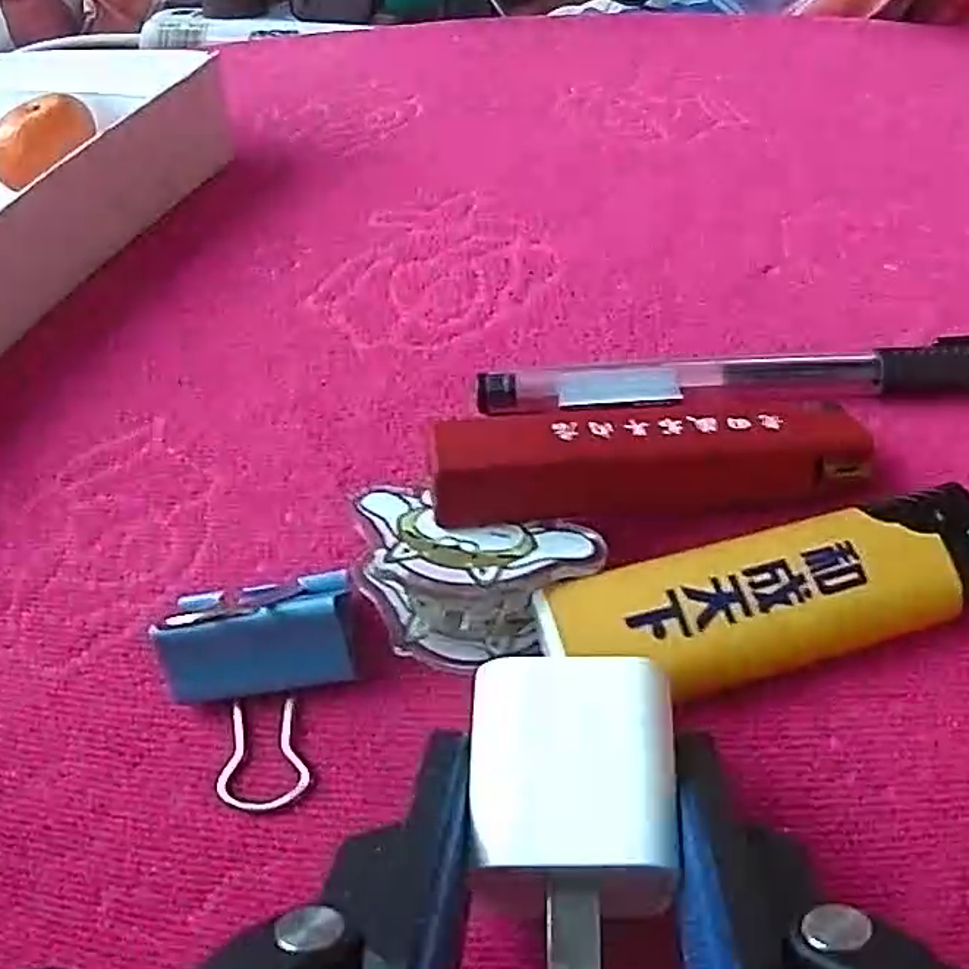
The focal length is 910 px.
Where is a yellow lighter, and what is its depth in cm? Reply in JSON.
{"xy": [729, 613], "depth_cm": 13.4}
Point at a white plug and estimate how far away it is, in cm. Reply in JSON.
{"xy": [575, 751], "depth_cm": 10.9}
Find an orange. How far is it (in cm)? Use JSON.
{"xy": [37, 129], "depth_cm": 25.2}
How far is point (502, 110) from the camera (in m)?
0.281
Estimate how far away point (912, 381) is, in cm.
17.6
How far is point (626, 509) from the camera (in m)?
0.150
